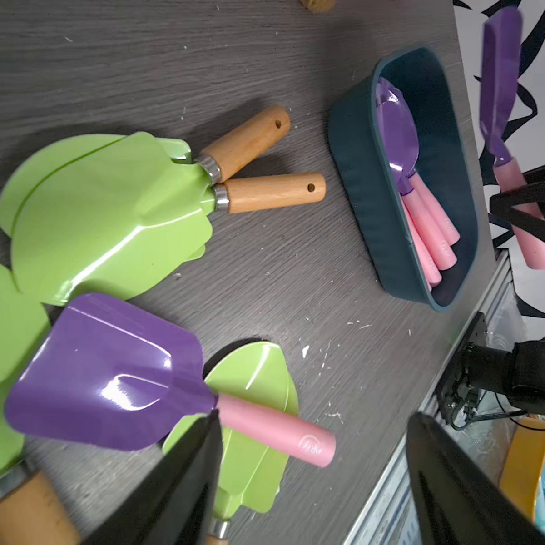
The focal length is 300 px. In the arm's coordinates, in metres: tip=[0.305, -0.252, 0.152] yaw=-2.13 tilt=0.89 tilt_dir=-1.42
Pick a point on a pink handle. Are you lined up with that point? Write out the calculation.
Pink handle: pixel (275, 428)
Where the gripper would land if lowered vertically: (169, 359)
Gap right in the image ~ 0.065 m
Gap up in the image ~ -0.051 m
Image right, in the arm's axes = (cos(yaw), sin(yaw)) = (cos(-2.13), sin(-2.13)) = (-0.531, -0.848)
Image up, in the arm's axes = (-sin(yaw), cos(yaw)) = (0.848, -0.531)
Move = gap right * image right + gap up * image up = 0.065 * (-0.531, -0.848) + (-0.051) * (0.848, -0.531) = (-0.078, -0.028) m
New position = tip + move = (0.305, -0.252) + (-0.078, -0.028) = (0.227, -0.280) m
Length of the move = sqrt((-0.078)**2 + (-0.028)**2) = 0.083 m
Lined up (within 0.02 m)? 0.083 >= 0.02, so no
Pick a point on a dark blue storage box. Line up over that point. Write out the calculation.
Dark blue storage box: pixel (355, 189)
Where the gripper would land if lowered vertically: (169, 359)
Gap right in the image ~ 0.159 m
Gap up in the image ~ 0.124 m
Image right, in the arm's axes = (cos(yaw), sin(yaw)) = (cos(-2.13), sin(-2.13)) = (-0.531, -0.848)
Image up, in the arm's axes = (-sin(yaw), cos(yaw)) = (0.848, -0.531)
Move = gap right * image right + gap up * image up = 0.159 * (-0.531, -0.848) + 0.124 * (0.848, -0.531) = (0.021, -0.201) m
New position = tip + move = (0.305, -0.252) + (0.021, -0.201) = (0.326, -0.453) m
Length of the move = sqrt(0.021**2 + (-0.201)**2) = 0.202 m
Lined up already (within 0.02 m)? 0.202 >= 0.02, so no
